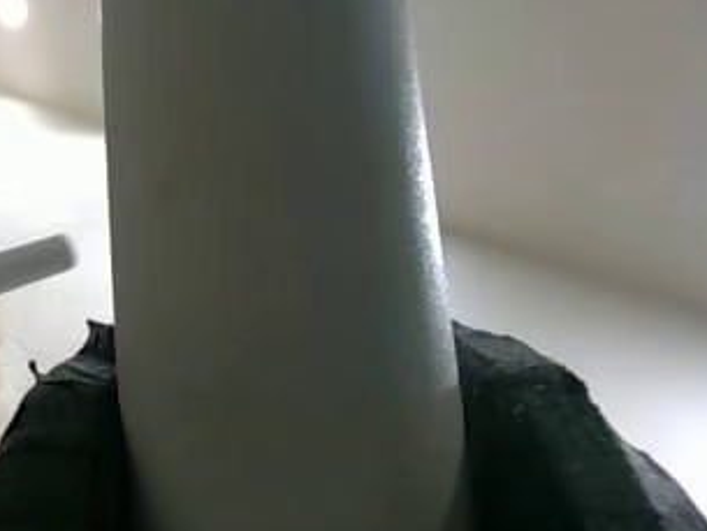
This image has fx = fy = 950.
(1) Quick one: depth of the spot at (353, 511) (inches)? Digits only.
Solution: 2.8
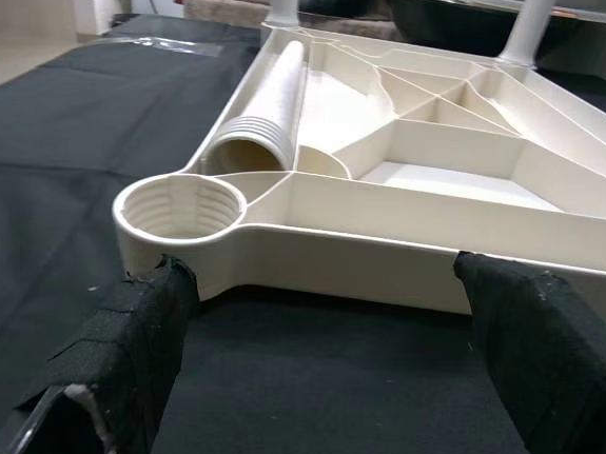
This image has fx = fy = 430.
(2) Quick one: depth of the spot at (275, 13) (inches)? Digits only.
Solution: 23.1
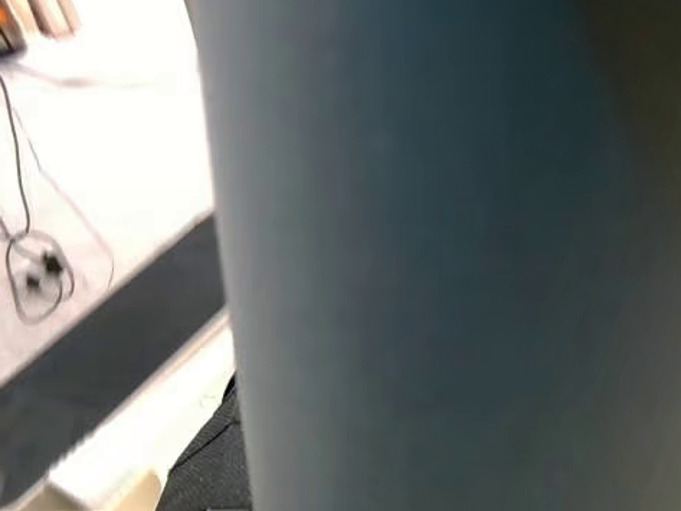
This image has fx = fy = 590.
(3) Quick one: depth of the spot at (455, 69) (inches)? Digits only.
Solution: 1.6
